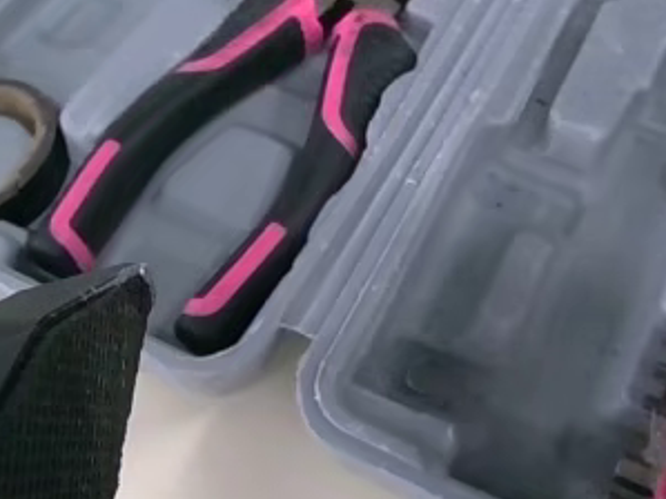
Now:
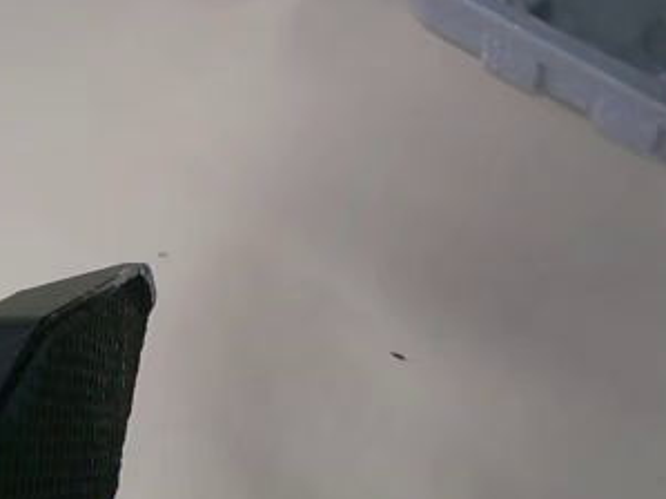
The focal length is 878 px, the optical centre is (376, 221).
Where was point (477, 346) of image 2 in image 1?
out of view
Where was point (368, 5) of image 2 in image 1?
[277, 448]
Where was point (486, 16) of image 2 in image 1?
[405, 488]
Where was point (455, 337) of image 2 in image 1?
out of view
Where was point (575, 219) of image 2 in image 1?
out of view
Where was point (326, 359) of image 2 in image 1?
out of view
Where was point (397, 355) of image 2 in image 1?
out of view
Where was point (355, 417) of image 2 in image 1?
out of view
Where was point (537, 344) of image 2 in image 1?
out of view
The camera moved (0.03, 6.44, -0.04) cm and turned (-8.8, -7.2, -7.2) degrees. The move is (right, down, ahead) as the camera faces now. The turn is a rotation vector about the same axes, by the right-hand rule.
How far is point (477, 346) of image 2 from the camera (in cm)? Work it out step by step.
Same point in image 1: out of view, so can't triangulate
Estimated depth ≈ 15.7 cm
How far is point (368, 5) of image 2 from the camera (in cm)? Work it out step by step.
Same point in image 1: (277, 448)
Lens distortion: small
With the camera's turn undone = (277, 448) rotated by (8.8, 7.2, 7.2) degrees = (370, 301)
Parallax in y = 301 - 5 = 296 px
Pixels from centre = 301 - 221 = 80 px
Depth = (focal length · move down - pixels from centre · move ahead) / parallax = (878 · 6.44 - 80 · (-0.04)) / 296 = (5654.32 - (-3.2)) / 296 = 5657.52 / 296 = 19.1 cm
